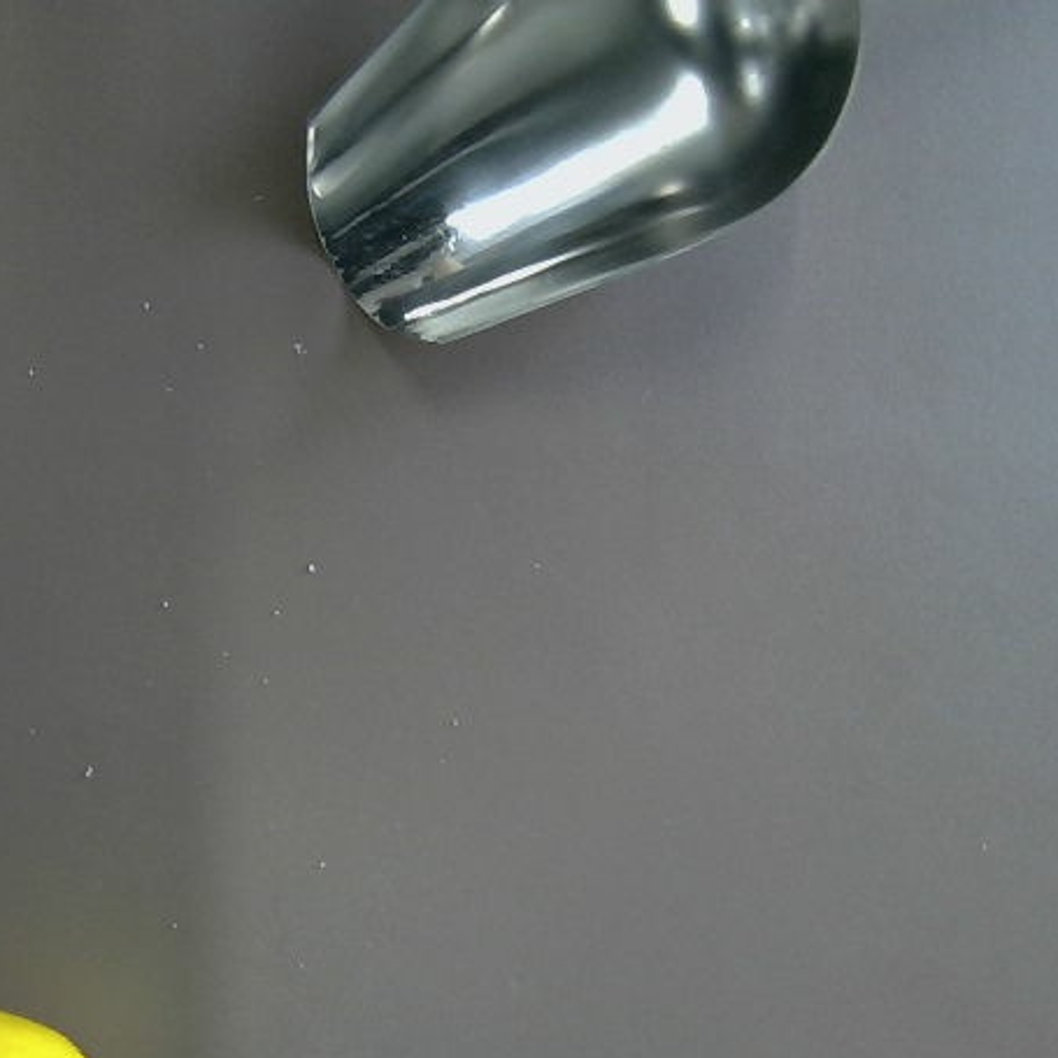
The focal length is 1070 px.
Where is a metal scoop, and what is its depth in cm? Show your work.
Location: (522, 152)
Opposite edges: (308, 170), (801, 170)
Size in pixels = 801 - 308 = 493 px
Real size: about 12.9 cm
Depth = focal length * real size / size in pixels = 1070 * 12.9 / 493 = 28.0 cm
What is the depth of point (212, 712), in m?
0.315
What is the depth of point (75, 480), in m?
0.310
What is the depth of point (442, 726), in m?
0.319
